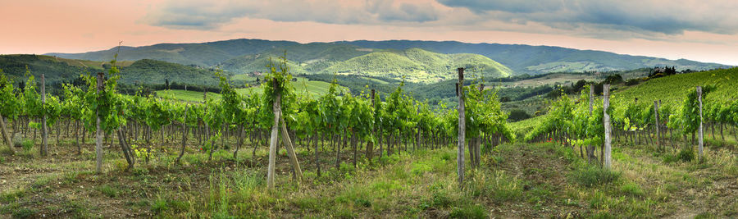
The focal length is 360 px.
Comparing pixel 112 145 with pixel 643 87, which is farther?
pixel 643 87

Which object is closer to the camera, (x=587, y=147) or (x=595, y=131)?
(x=595, y=131)

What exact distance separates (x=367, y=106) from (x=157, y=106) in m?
11.8

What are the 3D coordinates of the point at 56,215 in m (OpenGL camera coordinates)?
(-6.01, -2.03, -6.92)

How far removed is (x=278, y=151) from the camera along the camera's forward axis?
57.8ft

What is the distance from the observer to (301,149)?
19.6 metres

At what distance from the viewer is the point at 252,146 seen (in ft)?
74.0

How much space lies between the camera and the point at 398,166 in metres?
12.6

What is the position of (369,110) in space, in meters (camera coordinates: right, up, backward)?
(0.02, -0.03, -13.45)

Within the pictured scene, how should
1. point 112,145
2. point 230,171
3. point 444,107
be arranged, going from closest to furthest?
point 230,171
point 444,107
point 112,145

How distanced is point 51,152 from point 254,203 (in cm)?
1322

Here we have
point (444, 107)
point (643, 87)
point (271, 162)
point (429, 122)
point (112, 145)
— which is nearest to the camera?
point (271, 162)

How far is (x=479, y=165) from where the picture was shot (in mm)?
12484

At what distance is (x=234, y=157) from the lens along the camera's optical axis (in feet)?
49.7

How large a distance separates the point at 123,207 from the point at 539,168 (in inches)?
503

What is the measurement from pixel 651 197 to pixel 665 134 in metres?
23.7

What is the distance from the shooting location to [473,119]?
37.4ft

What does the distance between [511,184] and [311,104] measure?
262 inches

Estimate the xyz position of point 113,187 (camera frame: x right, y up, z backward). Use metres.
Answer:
(-6.37, -1.94, -8.98)

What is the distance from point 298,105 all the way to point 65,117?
19.5 metres

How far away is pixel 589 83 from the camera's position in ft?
43.3

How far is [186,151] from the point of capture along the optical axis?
59.4 feet

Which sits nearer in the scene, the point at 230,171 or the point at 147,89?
the point at 230,171
